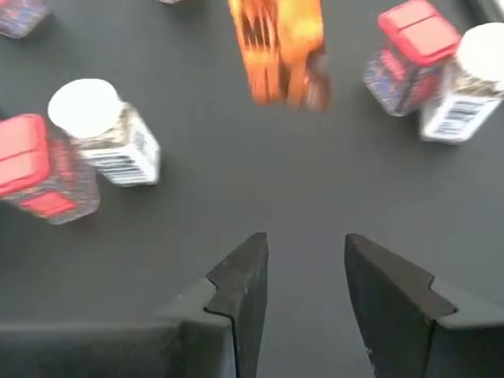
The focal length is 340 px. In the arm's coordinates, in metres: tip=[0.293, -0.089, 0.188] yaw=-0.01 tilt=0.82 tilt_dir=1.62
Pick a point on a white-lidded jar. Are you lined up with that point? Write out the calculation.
White-lidded jar: at (98, 119)
Going straight down, the gripper lands at: (300, 315)
Gap right in the picture: about -0.140 m
Gap up in the picture: about 0.120 m
Picture right, in the arm's axes = (cos(yaw), sin(yaw)) = (cos(-0.01), sin(-0.01)) = (1.000, -0.010)
Picture up, in the arm's axes = (-sin(yaw), cos(yaw)) = (0.010, 1.000)
Move = gap right * picture right + gap up * picture up = -0.140 * (1.000, -0.010) + 0.120 * (0.010, 1.000) = (-0.139, 0.121) m
Goal = tip + move = (0.293, -0.089) + (-0.139, 0.121) = (0.154, 0.032) m
Distance to move = sqrt((-0.139)^2 + 0.121^2) = 0.184 m
Lined up (within 0.02 m)? 0.184 >= 0.02, so no
